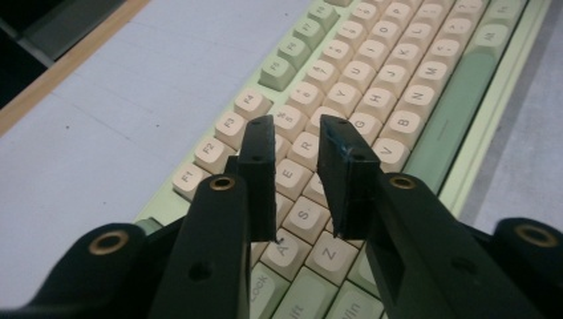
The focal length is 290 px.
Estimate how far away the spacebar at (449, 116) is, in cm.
13.7
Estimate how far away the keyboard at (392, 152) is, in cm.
16.0
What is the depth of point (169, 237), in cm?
7.0
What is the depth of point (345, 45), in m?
0.18
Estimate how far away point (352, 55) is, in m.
0.18
